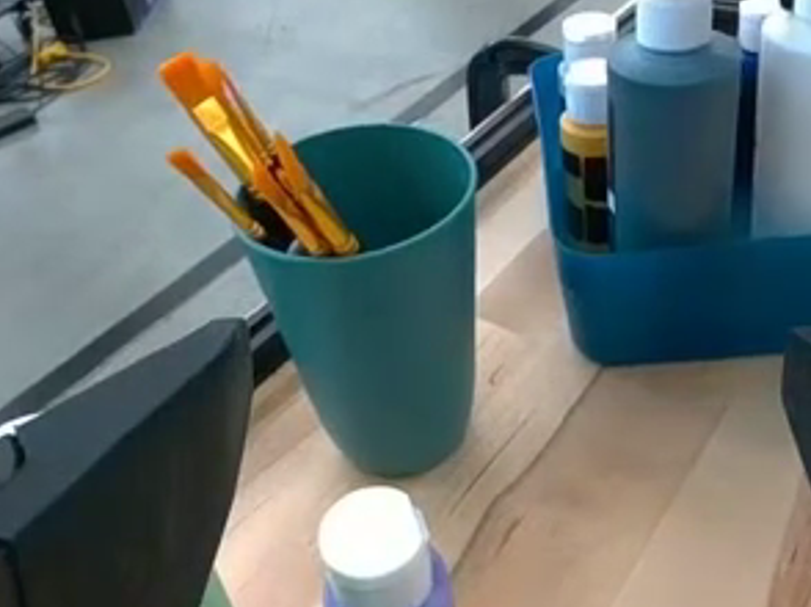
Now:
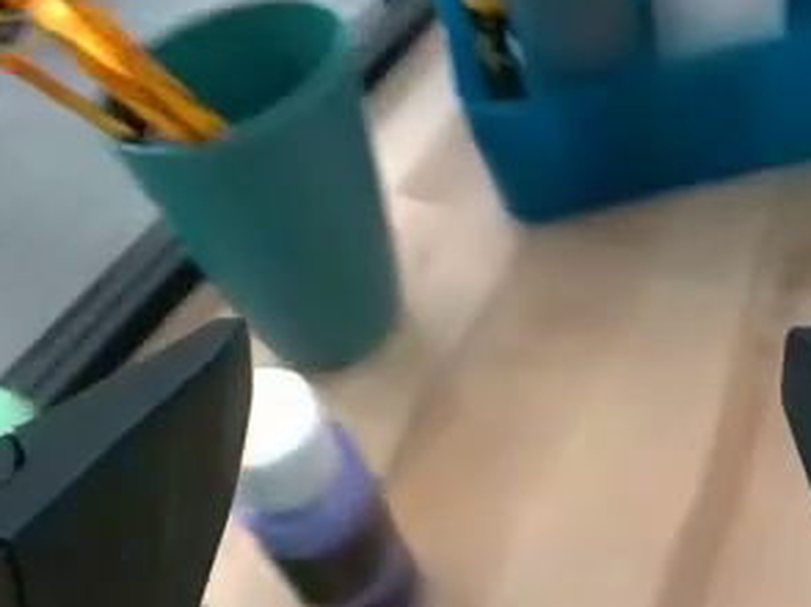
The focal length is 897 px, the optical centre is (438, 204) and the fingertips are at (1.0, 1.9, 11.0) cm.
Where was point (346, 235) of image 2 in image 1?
[438, 356]
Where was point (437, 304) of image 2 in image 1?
[501, 430]
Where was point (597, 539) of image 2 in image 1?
out of view
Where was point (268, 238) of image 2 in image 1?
[366, 347]
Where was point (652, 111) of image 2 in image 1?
[735, 280]
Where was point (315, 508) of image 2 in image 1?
out of view
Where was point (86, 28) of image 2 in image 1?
[239, 131]
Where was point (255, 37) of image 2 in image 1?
[386, 160]
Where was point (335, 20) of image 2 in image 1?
[464, 159]
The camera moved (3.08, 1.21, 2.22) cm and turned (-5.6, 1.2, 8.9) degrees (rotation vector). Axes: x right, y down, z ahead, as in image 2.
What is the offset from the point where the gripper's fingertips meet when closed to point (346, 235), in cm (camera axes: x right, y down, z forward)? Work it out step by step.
Same point in image 1: (438, 356)
Lens distortion: small
Corrected for the turn = (438, 356) rotated by (5.6, -1.2, -8.9) degrees = (436, 267)
Disparity in x = 436 - 346 = 90 px
Pixels from centre = 436 - 438 = -2 px
Depth = (focal length * move right - pixels from centre * move ahead) / disparity = (897 * 3.08 - (-2) * 2.22) / 90 = (2762.76 - (-4.44)) / 90 = 2767.2 / 90 = 30.7 cm
Right of the camera = (x - centre x) * depth / focal length = (346 - 438) * 30.7 / 897 = -3.1 cm
Down from the camera = (y - centre y) * depth / focal length = (235 - 204) * 30.7 / 897 = 1.1 cm
From the fingertips = (right, down, depth) - fingertips = (-3.1, 1.1, 30.7) - (1.0, 1.9, 11.0) = (-4.1, -0.8, 19.7) cm
Would closing now pinch that exact spot? no
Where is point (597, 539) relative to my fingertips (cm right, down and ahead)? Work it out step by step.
Same point in image 1: out of view, so can't triangulate
Estimated depth: about 26.8 cm
Right of the camera = (x - centre x) * depth / focal length = (597 - 438) * 26.8 / 897 = 4.8 cm
Down from the camera = (y - centre y) * depth / focal length = (539 - 204) * 26.8 / 897 = 10.0 cm
From the fingertips = (right, down, depth) - fingertips = (4.8, 10.0, 26.8) - (1.0, 1.9, 11.0) = (3.8, 8.1, 15.8) cm
Would closing now pinch that exact spot? no
